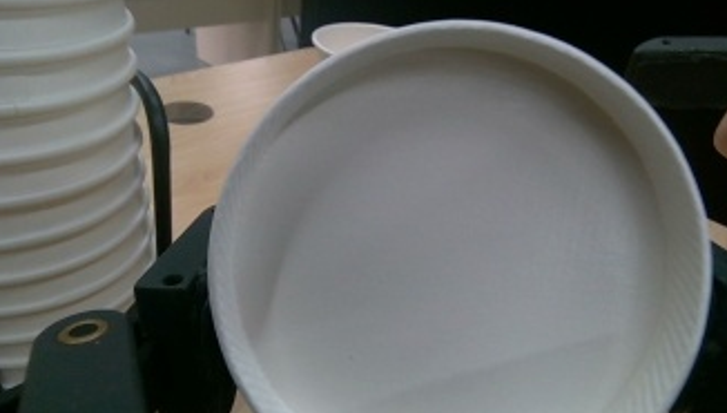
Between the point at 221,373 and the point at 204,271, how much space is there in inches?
0.70

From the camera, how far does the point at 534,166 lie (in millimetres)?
76

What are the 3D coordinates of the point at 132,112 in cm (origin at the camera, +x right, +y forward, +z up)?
(-7.8, 16.6, 3.2)

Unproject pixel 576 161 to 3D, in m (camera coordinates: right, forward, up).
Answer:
(0.033, 0.075, 0.007)

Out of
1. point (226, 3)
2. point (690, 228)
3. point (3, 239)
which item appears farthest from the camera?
point (226, 3)

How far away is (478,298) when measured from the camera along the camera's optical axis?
0.077 meters

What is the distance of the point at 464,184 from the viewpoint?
3.02 inches

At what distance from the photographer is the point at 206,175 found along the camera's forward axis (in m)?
0.368

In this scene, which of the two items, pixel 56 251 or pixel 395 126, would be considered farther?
pixel 56 251

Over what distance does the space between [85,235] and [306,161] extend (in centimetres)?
12.1

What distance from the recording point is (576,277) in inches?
2.98

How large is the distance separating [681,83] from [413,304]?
0.145m

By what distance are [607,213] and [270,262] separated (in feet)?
0.175

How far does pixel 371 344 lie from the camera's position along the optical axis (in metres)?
0.077

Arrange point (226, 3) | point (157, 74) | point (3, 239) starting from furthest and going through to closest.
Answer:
point (157, 74) > point (226, 3) > point (3, 239)

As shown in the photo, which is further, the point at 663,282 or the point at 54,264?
the point at 54,264

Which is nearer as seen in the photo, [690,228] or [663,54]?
[690,228]

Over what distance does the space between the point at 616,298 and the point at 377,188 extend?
4.1 centimetres

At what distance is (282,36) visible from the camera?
2.026 meters

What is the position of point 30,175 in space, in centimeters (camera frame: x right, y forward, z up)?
(-9.6, 14.0, 0.9)

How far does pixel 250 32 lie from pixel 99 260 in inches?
80.39

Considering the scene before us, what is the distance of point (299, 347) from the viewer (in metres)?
0.077

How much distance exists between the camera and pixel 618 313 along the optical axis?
73 millimetres
